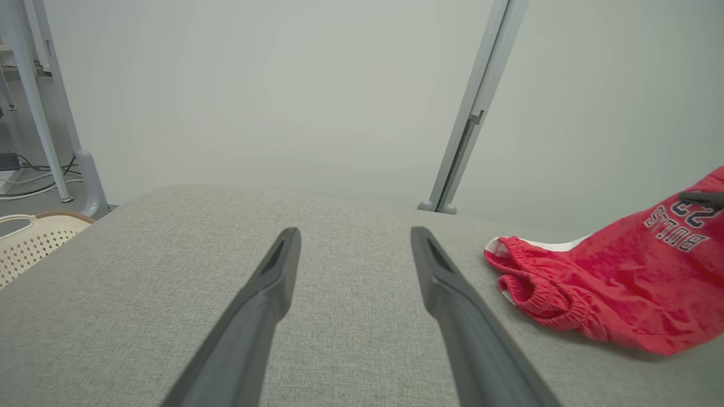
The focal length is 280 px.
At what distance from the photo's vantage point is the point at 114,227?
1.048 ft

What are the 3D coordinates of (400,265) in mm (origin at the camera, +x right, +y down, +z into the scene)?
(44, 57, 313)

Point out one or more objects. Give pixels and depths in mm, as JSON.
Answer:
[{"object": "garment", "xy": [610, 288], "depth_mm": 289}]

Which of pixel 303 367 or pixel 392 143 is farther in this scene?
pixel 392 143

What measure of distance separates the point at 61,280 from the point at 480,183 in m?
0.825

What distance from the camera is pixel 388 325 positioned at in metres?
0.240

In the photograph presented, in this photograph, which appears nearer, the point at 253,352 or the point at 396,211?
the point at 253,352

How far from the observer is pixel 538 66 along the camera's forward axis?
0.622 m

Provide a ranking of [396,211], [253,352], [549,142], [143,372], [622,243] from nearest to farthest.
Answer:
[253,352]
[143,372]
[622,243]
[396,211]
[549,142]

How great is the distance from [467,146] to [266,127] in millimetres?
522

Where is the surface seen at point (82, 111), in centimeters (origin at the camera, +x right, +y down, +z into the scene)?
(-72.2, -27.1, 68.2)

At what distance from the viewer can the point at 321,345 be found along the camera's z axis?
8.51 inches

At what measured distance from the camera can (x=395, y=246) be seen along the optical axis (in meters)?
0.346

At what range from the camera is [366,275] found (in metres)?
0.291

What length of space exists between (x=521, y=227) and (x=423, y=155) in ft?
1.103

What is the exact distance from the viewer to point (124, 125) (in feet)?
2.301

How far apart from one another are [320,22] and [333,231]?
496 millimetres

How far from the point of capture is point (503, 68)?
62.6 centimetres
